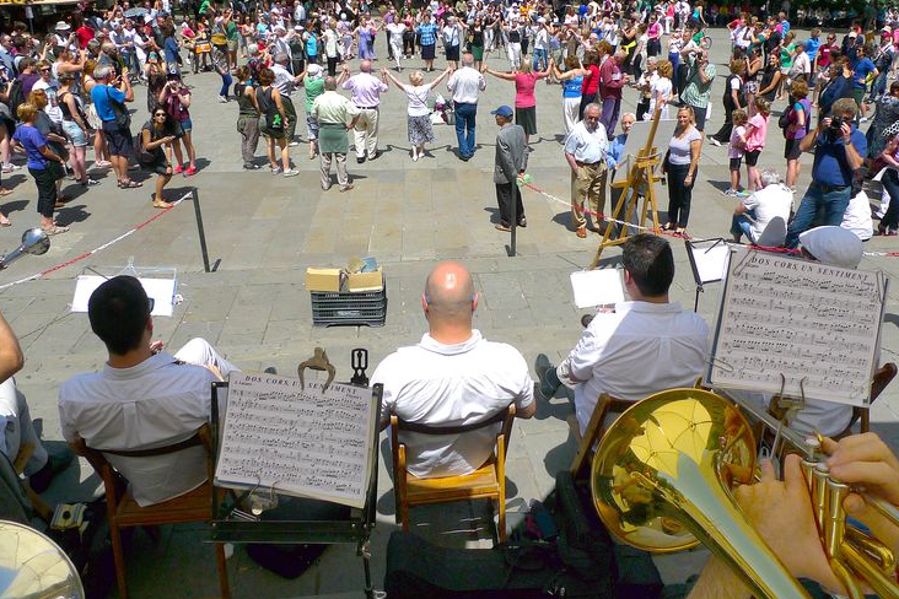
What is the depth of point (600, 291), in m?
4.711
